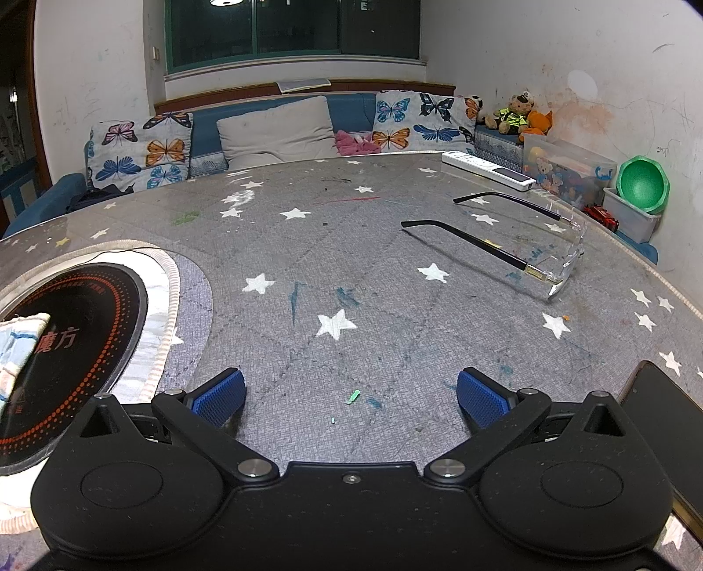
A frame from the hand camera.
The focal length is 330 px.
Input: Give the 3D distance separating the white power strip located at (x=488, y=169) and the surface at (x=220, y=306). Answer in cm. Digits only.
Output: 42.0
Input: Taking depth into account, what's the distance between the round black cooktop located at (x=83, y=333) and the surface at (x=565, y=77), in cm? Digits only.
Output: 198.1
Input: Please tell me the depth of the white power strip located at (x=488, y=169) as seen from the camera. Answer in cm. Digits only.
Output: 44.0
Input: Report the depth value at the round black cooktop located at (x=83, y=333). Answer in cm. Digits only.
Output: 18.9
Input: Estimate the distance between the camera and the surface at (x=220, y=306). Answer in cm. Digits only.
Output: 21.3
